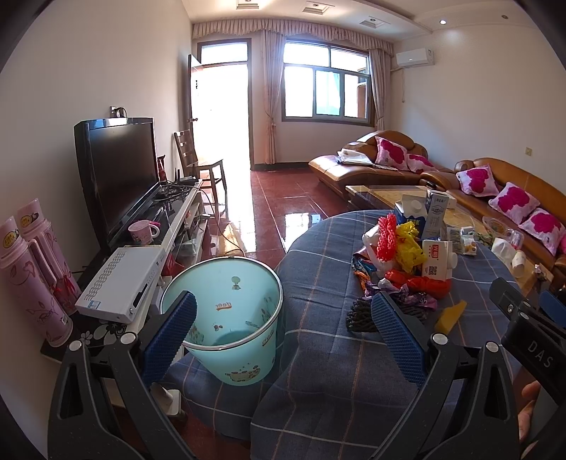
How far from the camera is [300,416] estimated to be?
22.2 centimetres

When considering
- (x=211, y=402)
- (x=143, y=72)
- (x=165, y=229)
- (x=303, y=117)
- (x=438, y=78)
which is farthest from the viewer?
(x=303, y=117)

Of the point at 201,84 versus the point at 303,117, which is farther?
the point at 303,117

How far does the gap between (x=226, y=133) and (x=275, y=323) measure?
11.887 feet

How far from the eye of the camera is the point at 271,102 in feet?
10.244

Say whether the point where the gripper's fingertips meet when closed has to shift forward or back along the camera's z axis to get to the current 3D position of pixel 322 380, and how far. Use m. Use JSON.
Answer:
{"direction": "forward", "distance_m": 0.089}

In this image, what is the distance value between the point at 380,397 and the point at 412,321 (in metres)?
0.194

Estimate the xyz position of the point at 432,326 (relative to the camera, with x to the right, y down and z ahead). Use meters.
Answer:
(0.236, 0.149, 0.262)

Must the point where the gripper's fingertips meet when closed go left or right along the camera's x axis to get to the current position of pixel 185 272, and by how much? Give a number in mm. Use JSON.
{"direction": "left", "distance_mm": 195}

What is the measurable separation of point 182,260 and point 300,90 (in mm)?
3431

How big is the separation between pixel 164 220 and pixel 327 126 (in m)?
3.444

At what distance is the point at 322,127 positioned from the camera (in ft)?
11.614

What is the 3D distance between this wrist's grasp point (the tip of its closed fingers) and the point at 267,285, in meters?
0.301

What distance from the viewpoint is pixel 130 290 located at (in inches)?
19.17

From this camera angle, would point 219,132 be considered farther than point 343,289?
Yes

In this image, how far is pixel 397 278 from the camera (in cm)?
30.9

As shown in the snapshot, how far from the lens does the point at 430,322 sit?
10.70 inches

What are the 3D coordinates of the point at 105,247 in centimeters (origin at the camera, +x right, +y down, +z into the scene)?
(-66.8, 5.5, 62.0)

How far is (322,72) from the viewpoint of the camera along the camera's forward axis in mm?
3081

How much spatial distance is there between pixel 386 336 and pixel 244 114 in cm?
380.2

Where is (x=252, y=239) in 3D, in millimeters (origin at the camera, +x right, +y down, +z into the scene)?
(-251, 57, 1747)

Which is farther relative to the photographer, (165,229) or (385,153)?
(385,153)

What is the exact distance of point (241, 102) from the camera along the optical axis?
3121 mm

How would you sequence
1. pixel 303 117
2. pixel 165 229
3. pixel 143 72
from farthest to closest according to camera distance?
1. pixel 303 117
2. pixel 143 72
3. pixel 165 229

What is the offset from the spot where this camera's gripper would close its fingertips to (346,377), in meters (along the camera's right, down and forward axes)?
(0.076, 0.138, 0.081)

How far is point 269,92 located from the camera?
3.024 metres

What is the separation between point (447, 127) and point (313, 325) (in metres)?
3.518
